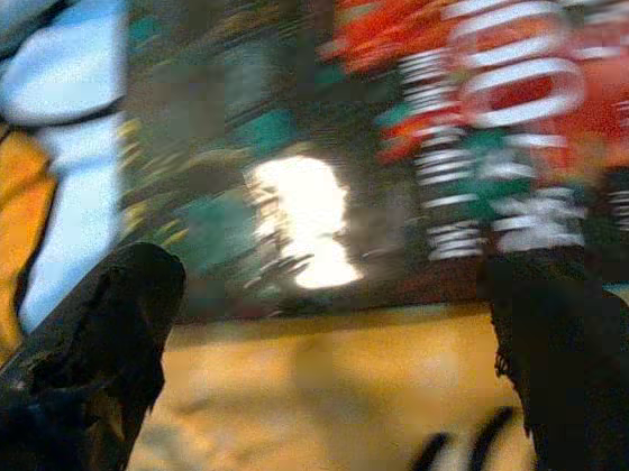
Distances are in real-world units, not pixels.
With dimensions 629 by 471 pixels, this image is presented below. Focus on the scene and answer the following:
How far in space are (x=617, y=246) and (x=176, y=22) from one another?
155 millimetres

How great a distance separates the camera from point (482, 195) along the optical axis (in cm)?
12.5

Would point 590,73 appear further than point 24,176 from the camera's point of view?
No

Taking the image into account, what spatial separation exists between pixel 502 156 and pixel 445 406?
7.1 cm

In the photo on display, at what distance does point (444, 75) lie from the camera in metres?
0.13

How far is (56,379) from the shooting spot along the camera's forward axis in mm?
60

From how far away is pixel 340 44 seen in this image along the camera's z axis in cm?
14.3

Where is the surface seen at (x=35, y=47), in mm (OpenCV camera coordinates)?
(-110, -74, 174)

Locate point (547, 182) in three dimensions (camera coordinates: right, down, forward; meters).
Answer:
(0.061, -0.014, 0.121)

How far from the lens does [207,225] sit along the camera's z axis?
0.480ft

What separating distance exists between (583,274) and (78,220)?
0.511 ft

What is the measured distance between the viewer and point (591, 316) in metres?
0.07

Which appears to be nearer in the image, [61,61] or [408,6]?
[408,6]

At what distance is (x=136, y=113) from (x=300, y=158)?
0.07 m

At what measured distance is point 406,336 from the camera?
13.5 centimetres

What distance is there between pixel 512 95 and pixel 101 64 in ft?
0.47

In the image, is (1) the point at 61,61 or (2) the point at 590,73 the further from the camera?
(1) the point at 61,61

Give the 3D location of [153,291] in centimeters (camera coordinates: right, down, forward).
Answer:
(-3.0, 1.0, 8.5)

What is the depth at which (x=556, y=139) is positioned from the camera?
0.398 ft

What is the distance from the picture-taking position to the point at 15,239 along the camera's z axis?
170 mm

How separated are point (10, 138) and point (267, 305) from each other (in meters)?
0.13
